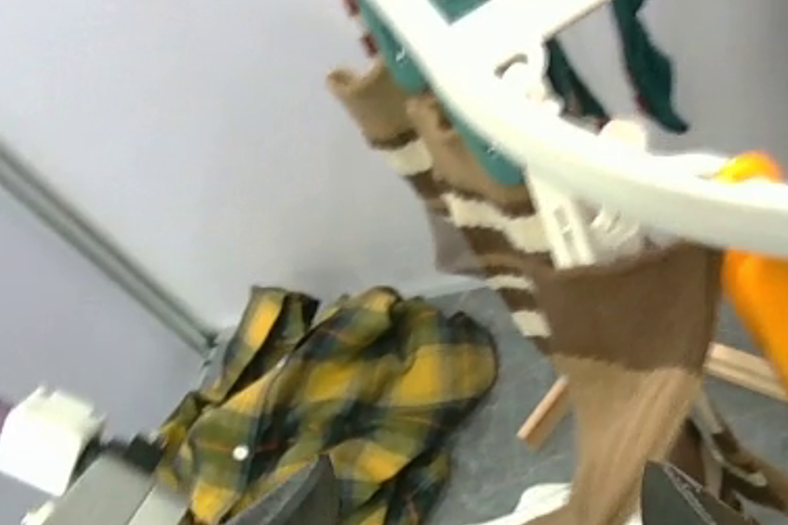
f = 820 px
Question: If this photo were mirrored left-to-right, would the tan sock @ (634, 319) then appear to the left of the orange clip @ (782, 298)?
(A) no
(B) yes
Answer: A

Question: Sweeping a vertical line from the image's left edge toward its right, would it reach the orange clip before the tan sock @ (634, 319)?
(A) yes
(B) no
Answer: B

